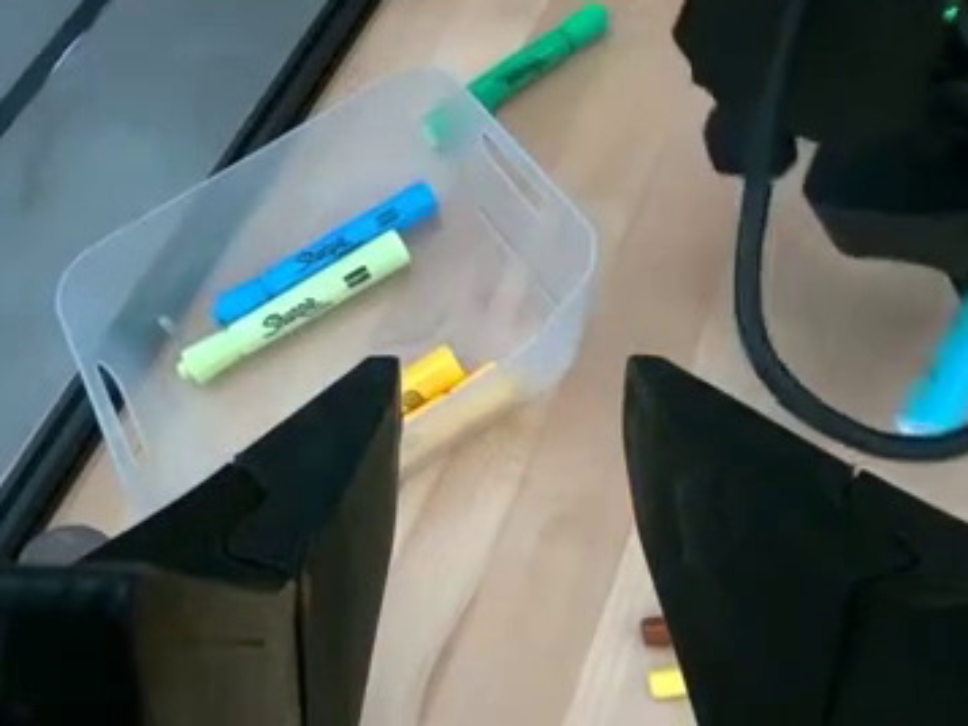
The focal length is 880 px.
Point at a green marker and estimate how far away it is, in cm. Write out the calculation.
Position in the image: (375, 261)
Endpoints: (179, 375), (404, 244)
Size in the image = sqrt((404 - 179)^2 + (375 - 244)^2) = 260 px
Actual size: about 12.2 cm
Distance from the camera = focal length * actual size / size in the image = 880 * 12.2 / 260 = 41.3 cm
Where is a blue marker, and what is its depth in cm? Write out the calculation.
Position in the image: (413, 207)
Endpoints: (214, 319), (433, 193)
Size in the image = sqrt((433 - 214)^2 + (319 - 193)^2) = 253 px
Actual size: about 12.2 cm
Distance from the camera = focal length * actual size / size in the image = 880 * 12.2 / 253 = 42.4 cm
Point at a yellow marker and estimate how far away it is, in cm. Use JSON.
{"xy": [437, 372], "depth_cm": 38.3}
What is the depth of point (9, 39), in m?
2.060
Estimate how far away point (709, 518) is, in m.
0.080
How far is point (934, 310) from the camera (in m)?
0.370
